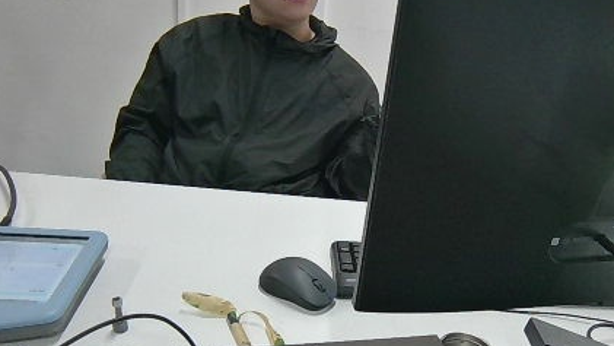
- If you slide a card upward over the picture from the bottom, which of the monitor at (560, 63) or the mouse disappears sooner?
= the mouse
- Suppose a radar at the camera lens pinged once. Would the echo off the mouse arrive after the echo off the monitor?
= yes
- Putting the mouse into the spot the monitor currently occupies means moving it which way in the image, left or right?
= right
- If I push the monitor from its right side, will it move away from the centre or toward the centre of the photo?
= toward the centre
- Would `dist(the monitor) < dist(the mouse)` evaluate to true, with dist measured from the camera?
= yes
